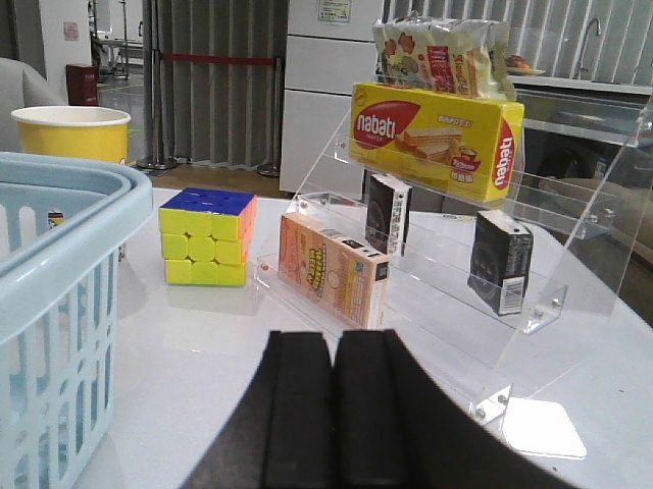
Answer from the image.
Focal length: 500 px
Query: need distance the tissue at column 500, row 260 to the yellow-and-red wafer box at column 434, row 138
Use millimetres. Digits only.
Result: 158
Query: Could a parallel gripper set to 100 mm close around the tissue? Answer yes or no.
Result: Yes
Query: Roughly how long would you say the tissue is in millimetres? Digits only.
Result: 81
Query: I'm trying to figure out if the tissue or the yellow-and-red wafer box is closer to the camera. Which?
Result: tissue
